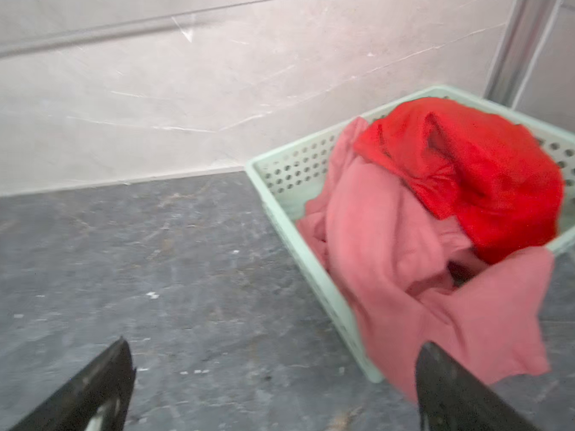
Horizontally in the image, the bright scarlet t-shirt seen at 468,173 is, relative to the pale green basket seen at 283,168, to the right.
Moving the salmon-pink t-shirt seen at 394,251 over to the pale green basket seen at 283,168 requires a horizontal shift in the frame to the left.
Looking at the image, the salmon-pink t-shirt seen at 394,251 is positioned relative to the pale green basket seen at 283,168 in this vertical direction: down.
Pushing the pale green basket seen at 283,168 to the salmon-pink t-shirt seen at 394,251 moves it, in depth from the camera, closer
